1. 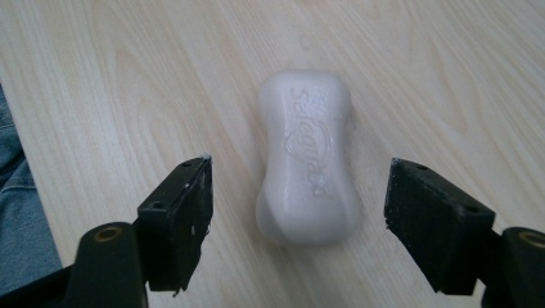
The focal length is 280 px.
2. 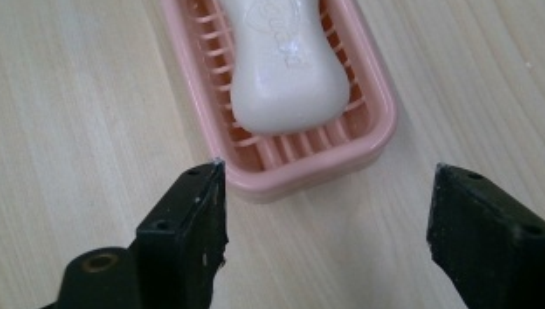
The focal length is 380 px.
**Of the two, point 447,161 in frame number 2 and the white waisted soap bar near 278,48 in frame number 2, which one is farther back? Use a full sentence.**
Comparing how far point 447,161 in frame number 2 and the white waisted soap bar near 278,48 in frame number 2 are from the camera, the farther is point 447,161 in frame number 2.

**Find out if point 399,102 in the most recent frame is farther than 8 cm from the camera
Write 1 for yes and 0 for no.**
1

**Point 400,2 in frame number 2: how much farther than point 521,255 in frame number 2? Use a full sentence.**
The range offset of point 400,2 in frame number 2 beyond point 521,255 in frame number 2 is 14.1 cm.

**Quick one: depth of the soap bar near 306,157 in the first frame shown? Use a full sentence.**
Measured from the camera, the soap bar near 306,157 in the first frame shown is 13.2 cm away.

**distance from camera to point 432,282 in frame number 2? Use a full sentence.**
The camera's distance to point 432,282 in frame number 2 comes out to 17.5 cm.

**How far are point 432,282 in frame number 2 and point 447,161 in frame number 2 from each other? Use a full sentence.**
distance from point 432,282 in frame number 2 to point 447,161 in frame number 2 is roughly 6.0 cm

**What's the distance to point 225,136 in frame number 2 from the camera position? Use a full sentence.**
Point 225,136 in frame number 2 sits 16.4 cm from the camera.

